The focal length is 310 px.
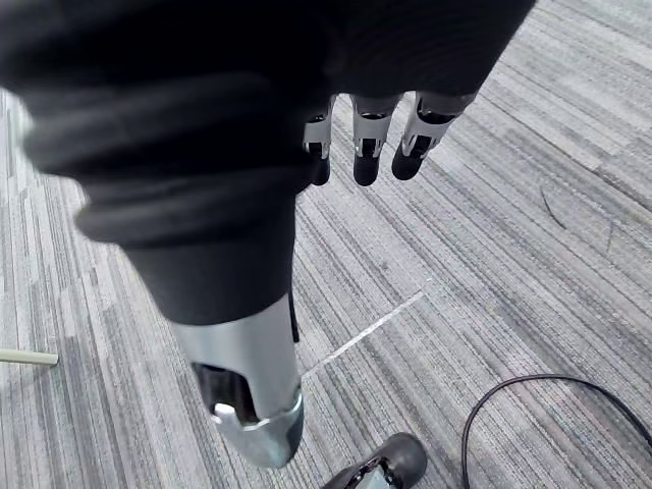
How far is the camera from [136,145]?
0.148 ft

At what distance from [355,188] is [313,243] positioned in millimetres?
134

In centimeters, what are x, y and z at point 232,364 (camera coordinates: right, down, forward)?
(-1.6, 2.1, 6.0)

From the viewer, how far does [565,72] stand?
541mm

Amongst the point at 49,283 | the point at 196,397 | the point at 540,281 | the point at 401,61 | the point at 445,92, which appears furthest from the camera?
the point at 49,283

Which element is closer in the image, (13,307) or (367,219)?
(367,219)

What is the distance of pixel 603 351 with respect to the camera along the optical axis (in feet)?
1.250

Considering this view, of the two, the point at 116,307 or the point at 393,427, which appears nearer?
the point at 393,427

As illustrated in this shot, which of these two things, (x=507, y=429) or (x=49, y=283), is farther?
(x=49, y=283)

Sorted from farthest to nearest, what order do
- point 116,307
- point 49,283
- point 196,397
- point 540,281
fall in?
point 49,283, point 116,307, point 196,397, point 540,281

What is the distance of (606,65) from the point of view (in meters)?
0.520

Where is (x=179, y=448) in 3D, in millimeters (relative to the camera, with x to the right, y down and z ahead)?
(-217, 304, 488)

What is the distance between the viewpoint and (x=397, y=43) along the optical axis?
0.064 metres

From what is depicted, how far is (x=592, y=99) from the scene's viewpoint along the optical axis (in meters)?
0.506

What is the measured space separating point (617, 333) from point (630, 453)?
0.137m

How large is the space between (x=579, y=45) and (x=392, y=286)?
56.8 cm

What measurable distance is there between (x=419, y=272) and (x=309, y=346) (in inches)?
8.35

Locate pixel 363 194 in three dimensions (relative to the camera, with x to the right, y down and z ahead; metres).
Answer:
(0.087, -0.118, 0.580)

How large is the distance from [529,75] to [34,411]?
114.5cm

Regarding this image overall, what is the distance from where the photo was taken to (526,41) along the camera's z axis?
1.939ft

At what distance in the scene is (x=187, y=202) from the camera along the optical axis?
48mm

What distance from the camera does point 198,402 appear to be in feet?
1.676

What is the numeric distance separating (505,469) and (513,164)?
44.3cm
